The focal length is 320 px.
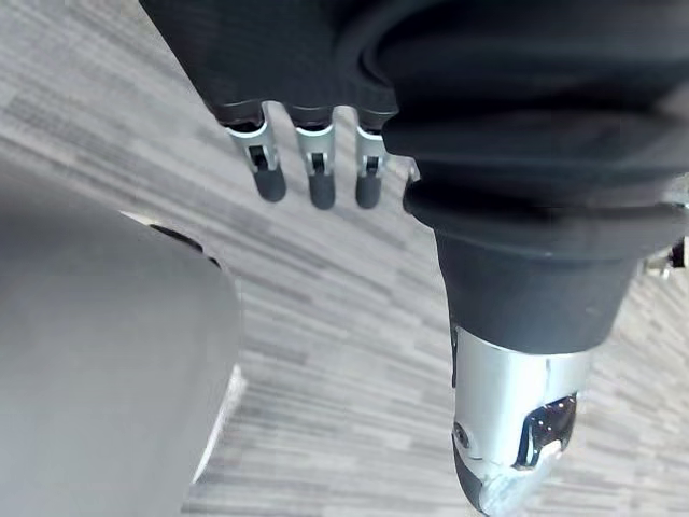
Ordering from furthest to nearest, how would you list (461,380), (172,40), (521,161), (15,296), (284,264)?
(284,264) → (15,296) → (461,380) → (172,40) → (521,161)

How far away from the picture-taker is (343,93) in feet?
0.277

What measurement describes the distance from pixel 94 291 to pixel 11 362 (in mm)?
44

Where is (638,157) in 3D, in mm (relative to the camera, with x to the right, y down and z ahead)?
(46, -18, 53)

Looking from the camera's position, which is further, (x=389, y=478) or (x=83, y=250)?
(x=389, y=478)

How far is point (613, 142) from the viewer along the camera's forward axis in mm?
52

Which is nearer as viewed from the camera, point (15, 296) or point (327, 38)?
point (327, 38)

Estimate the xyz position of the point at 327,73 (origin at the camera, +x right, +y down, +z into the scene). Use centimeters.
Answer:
(-0.6, -4.7, 7.8)

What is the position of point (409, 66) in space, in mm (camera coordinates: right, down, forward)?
(11, -38, 62)

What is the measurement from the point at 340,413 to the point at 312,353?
16.1 cm

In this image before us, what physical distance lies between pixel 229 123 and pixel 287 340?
0.570 meters

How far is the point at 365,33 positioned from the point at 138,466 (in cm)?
22.6

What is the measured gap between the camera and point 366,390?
753mm

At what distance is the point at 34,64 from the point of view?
0.461 metres

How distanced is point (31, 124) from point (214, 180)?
25.2 centimetres

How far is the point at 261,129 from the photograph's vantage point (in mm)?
149

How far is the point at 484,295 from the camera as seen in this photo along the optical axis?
0.282 feet

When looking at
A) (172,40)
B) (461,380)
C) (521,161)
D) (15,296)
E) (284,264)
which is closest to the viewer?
(521,161)

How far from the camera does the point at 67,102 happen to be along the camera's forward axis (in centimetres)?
48.2

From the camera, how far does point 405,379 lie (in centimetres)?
79.1

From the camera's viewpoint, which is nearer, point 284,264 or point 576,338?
point 576,338

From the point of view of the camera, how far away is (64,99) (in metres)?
0.480

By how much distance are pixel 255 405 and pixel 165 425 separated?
506 mm
